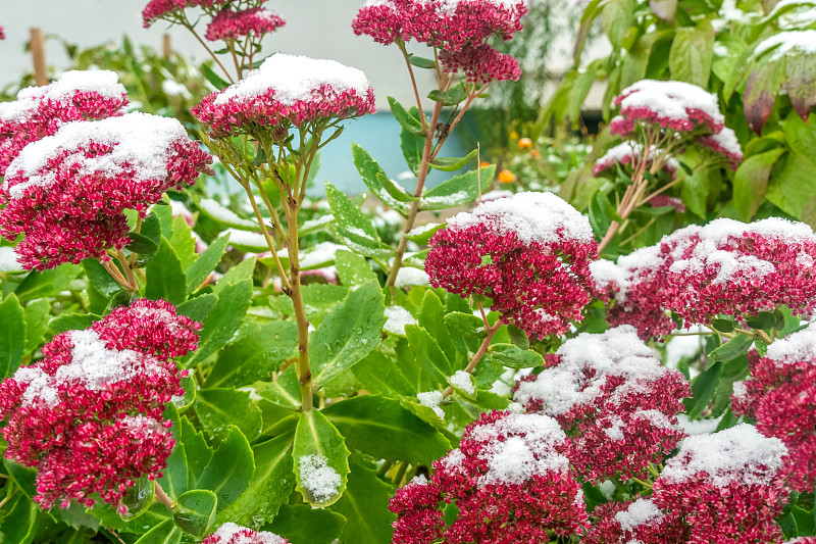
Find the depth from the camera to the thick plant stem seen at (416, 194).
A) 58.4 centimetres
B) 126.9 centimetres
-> A
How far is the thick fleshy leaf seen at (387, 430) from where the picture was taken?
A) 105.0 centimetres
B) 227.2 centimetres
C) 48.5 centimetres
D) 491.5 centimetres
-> C
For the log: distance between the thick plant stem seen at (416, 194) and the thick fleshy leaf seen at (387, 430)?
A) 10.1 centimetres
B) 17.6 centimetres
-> B
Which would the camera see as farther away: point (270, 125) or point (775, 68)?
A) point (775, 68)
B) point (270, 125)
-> A
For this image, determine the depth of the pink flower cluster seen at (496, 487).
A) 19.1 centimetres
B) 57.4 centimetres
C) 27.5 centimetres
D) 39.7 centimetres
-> D
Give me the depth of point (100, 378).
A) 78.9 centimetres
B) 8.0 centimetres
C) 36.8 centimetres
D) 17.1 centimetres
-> C
